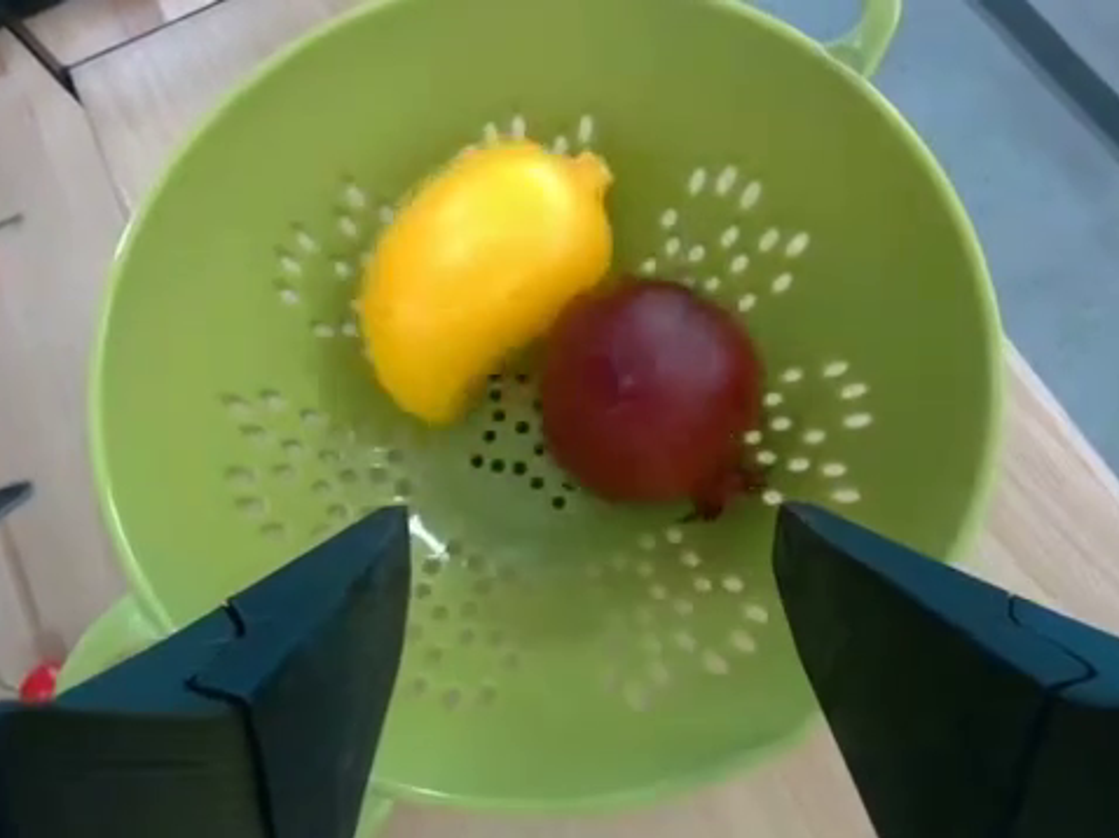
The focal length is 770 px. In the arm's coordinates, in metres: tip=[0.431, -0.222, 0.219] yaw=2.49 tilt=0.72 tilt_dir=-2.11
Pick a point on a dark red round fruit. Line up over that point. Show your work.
Dark red round fruit: pixel (649, 392)
Going straight down, the gripper lands at: (614, 592)
Offset right in the picture ≈ 0.008 m
Offset up in the picture ≈ 0.035 m
Picture right, in the arm's axes = (cos(yaw), sin(yaw)) = (cos(2.49), sin(2.49)) = (-0.795, 0.606)
Picture up, in the arm's axes = (-sin(yaw), cos(yaw)) = (-0.606, -0.795)
Move = offset right × picture right + offset up × picture up = 0.008 × (-0.795, 0.606) + 0.035 × (-0.606, -0.795) = (-0.028, -0.023) m
Target = tip + move = (0.431, -0.222) + (-0.028, -0.023) = (0.403, -0.245) m
Distance to move = √((-0.028)² + (-0.023)²) = 0.036 m
Lined up already (within 0.02 m)? 0.036 ≥ 0.02, so no
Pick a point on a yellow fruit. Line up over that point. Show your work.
Yellow fruit: pixel (476, 265)
Going straight down, the gripper lands at: (614, 592)
Offset right in the picture ≈ -0.026 m
Offset up in the picture ≈ 0.064 m
Picture right, in the arm's axes = (cos(yaw), sin(yaw)) = (cos(2.49), sin(2.49)) = (-0.795, 0.606)
Picture up, in the arm's axes = (-sin(yaw), cos(yaw)) = (-0.606, -0.795)
Move = offset right × picture right + offset up × picture up = -0.026 × (-0.795, 0.606) + 0.064 × (-0.606, -0.795) = (-0.018, -0.067) m
Target = tip + move = (0.431, -0.222) + (-0.018, -0.067) = (0.413, -0.289) m
Distance to move = √((-0.018)² + (-0.067)²) = 0.069 m
Lined up already (within 0.02 m)? 0.069 ≥ 0.02, so no
